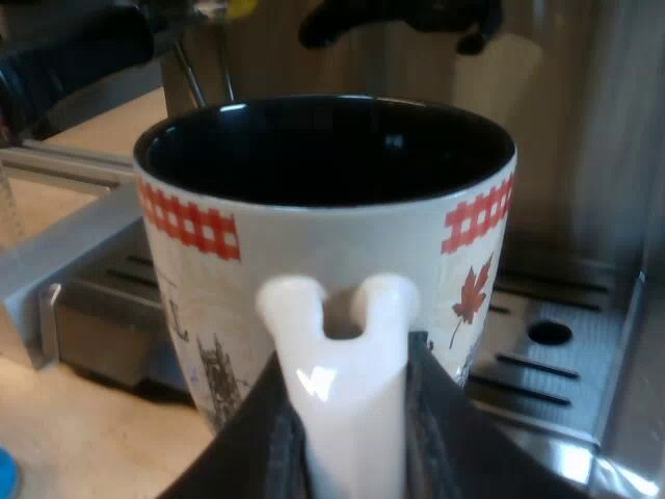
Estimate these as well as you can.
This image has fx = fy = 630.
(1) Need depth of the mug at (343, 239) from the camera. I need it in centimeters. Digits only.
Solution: 10.9
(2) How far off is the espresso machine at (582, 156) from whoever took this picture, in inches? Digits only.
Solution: 12.2
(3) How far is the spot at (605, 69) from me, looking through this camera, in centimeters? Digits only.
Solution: 28.9
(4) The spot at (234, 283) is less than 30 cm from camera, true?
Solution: yes
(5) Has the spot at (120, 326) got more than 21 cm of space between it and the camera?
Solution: yes
